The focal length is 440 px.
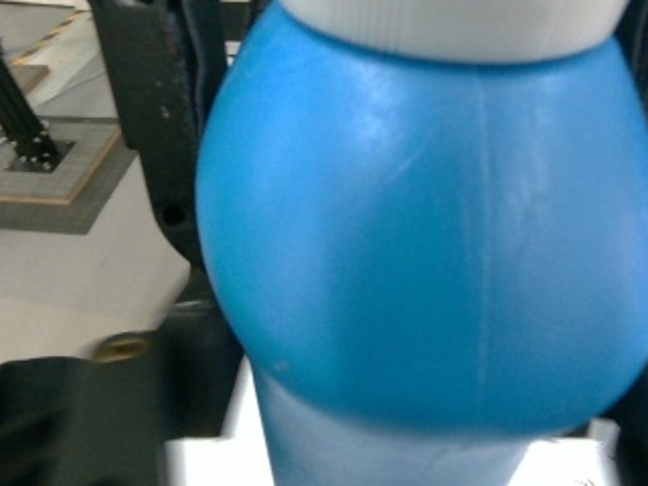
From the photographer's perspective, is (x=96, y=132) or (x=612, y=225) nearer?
(x=612, y=225)

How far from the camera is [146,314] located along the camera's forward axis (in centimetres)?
110.5

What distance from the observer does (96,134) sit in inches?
62.56

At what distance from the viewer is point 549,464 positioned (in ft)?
0.80

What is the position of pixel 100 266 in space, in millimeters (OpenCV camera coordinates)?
(-616, 64, 1213)

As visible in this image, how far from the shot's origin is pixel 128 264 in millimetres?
1214

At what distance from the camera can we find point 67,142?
61.49 inches

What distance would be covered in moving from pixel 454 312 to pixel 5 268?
58.04 inches

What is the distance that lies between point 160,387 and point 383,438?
34 mm

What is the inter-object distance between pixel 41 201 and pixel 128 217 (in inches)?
11.60

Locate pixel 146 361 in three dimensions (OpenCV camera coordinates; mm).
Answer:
(-29, 20, 73)

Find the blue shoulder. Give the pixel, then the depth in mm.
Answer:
(436, 233), 49 mm

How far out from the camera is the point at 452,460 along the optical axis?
0.07 m

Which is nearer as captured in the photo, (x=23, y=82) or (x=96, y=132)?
(x=96, y=132)

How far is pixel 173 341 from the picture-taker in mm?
79

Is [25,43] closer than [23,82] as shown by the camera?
No

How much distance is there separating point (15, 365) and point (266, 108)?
1.582 feet

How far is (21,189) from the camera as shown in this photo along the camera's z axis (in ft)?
4.59
